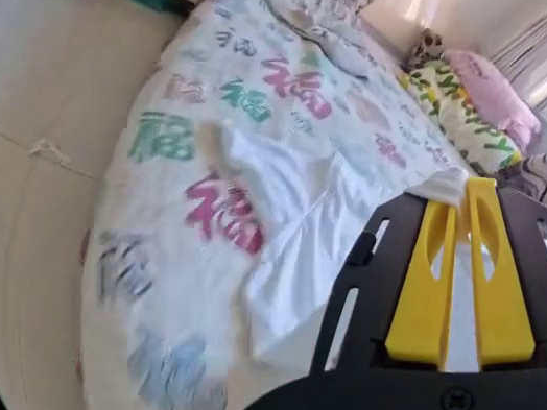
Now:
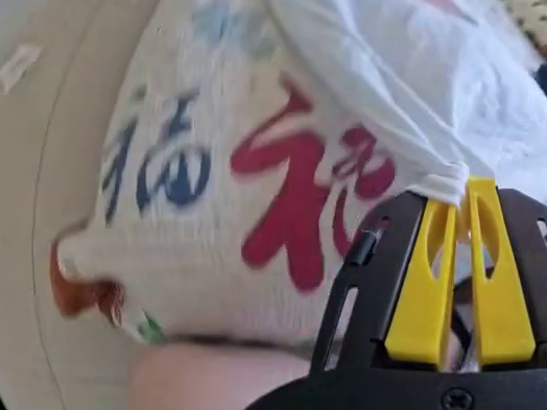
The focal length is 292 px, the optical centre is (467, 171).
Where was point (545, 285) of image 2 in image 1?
on the gripper
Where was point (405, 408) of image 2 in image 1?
on the gripper
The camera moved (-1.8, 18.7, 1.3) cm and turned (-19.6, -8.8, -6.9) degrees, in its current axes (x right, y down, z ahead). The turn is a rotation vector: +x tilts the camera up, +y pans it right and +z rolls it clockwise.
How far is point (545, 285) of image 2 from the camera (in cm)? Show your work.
Match in image 1: it moves with the camera, so can't triangulate
Depth by eye ≈ 7.5 cm
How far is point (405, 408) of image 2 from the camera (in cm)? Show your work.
Match in image 1: it moves with the camera, so can't triangulate
Depth by eye ≈ 4.3 cm
